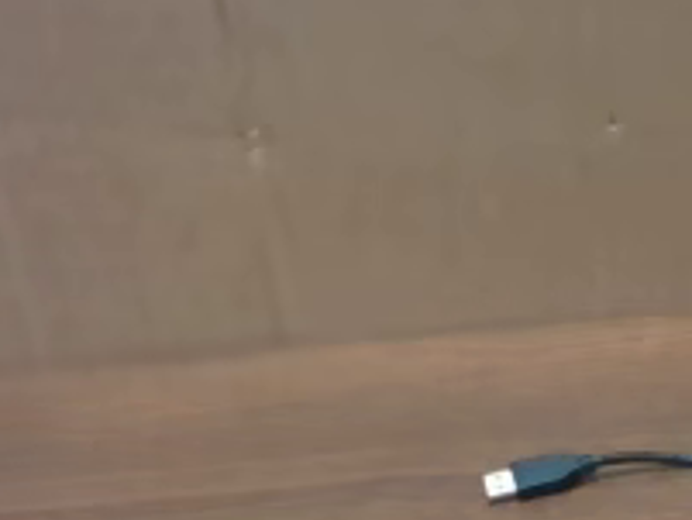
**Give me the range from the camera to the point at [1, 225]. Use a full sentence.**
The image puts the point at [1, 225] at a depth of 679 millimeters.

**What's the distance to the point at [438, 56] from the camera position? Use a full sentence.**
The point at [438, 56] lies at roughly 594 millimeters from the camera.

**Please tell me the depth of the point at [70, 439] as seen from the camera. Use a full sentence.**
Judging by eye, the point at [70, 439] is 600 millimeters from the camera.

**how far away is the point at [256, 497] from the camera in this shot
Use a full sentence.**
The image puts the point at [256, 497] at a depth of 507 millimeters.

